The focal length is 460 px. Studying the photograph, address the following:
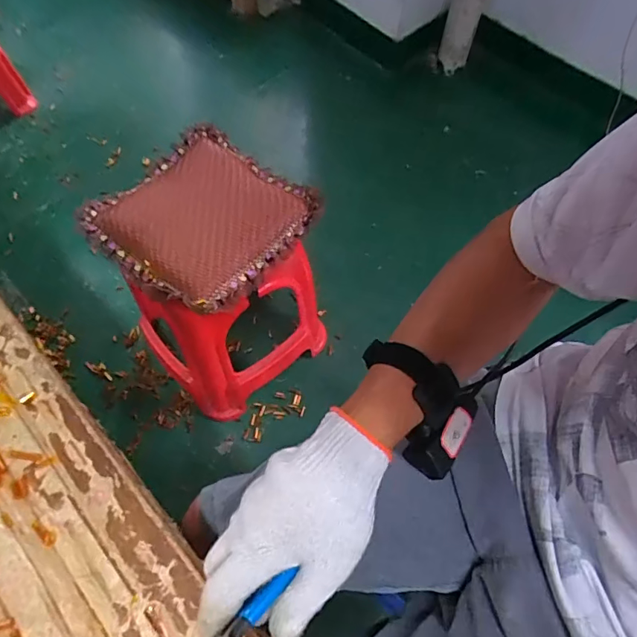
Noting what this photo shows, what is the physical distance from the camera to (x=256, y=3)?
6.678ft

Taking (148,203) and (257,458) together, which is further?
(257,458)

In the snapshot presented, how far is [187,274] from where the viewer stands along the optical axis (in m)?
0.782

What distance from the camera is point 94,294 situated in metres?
1.351

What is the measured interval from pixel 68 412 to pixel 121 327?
95.3 centimetres

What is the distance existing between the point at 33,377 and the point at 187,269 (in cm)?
39.4

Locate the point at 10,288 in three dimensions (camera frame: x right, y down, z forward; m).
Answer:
(-0.916, -0.090, 1.379)

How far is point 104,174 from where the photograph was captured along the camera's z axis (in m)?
1.624

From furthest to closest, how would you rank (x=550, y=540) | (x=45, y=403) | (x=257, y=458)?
1. (x=257, y=458)
2. (x=45, y=403)
3. (x=550, y=540)

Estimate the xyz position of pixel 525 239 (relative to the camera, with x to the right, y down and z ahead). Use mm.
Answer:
(153, -58, 343)

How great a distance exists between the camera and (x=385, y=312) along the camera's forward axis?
4.461 feet

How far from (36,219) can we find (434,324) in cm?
159.0

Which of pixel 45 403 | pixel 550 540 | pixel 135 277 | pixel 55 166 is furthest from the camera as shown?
pixel 55 166

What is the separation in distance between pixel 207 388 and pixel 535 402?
0.814m

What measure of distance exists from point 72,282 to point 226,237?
0.806m

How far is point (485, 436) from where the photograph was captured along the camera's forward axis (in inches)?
16.69

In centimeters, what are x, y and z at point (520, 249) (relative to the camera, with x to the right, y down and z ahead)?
(15.0, -5.1, 34.6)

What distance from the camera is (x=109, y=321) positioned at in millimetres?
1308

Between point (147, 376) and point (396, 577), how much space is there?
951 millimetres

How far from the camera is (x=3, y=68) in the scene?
5.186 ft

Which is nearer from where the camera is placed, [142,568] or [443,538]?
[142,568]

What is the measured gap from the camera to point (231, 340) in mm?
1265

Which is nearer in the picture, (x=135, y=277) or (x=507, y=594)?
(x=507, y=594)
